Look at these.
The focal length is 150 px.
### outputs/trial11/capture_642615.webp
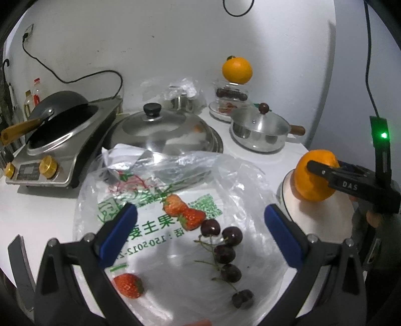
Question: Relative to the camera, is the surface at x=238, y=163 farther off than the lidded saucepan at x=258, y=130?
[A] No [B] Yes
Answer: A

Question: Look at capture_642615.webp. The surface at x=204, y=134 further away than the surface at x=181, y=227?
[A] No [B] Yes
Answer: B

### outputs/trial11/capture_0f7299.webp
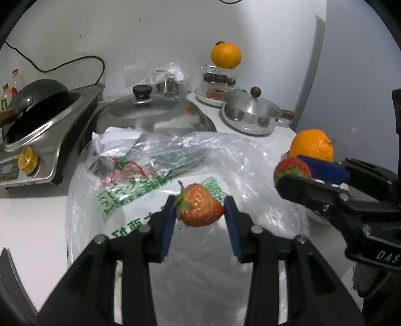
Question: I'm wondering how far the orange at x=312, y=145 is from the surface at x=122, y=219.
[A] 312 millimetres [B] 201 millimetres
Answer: A

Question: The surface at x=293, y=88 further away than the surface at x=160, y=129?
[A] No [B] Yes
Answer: B

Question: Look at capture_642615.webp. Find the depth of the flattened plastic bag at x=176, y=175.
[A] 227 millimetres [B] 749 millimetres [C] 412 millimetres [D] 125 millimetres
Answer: A

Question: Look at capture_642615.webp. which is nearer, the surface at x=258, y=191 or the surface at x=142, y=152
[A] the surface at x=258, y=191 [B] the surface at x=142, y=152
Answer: A

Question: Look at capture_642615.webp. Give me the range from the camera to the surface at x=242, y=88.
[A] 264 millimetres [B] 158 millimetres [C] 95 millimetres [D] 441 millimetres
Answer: D

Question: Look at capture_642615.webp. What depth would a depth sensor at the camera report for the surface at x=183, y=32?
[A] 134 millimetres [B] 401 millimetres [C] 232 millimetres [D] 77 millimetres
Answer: B

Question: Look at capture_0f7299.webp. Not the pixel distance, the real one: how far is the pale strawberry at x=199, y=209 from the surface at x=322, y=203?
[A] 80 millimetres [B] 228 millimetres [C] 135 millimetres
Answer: A

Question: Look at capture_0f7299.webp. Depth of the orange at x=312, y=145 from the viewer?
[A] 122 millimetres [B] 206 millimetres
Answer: B

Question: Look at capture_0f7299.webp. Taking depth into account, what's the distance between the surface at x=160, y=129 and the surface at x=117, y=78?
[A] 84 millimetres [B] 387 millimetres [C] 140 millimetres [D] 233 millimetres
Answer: B

